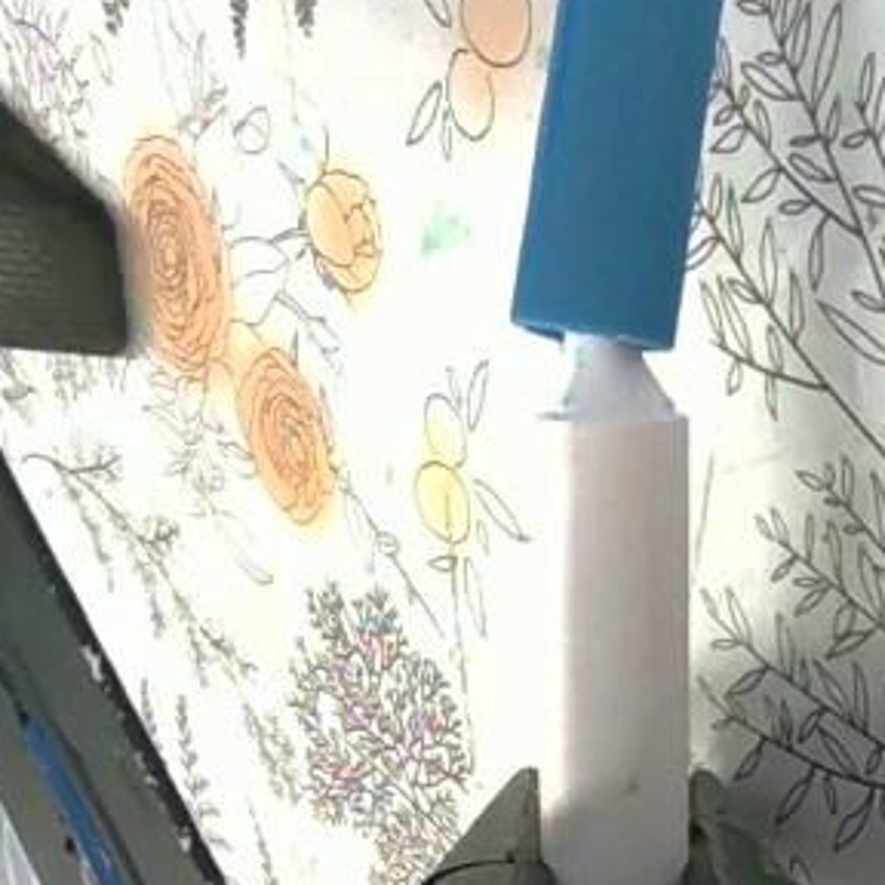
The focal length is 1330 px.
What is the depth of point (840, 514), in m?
0.125
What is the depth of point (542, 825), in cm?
11.8
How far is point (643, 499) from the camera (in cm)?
10.4
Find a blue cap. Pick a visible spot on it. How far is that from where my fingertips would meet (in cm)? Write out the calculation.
Where the fingertips would meet: pixel (623, 796), depth: about 14.9 cm
Blue cap: pixel (613, 188), depth: about 9.8 cm
Forward = object depth - fingertip depth = 9.8 - 14.9 = -5.1 cm
Right of the fingertips: about 0.0 cm
Down from the fingertips: about -5.1 cm
Total distance = sqrt(forward^2 + right^2 + down^2) = sqrt((-5.1)^2 + 0.0^2 + (-5.1)^2) = 7.2 cm
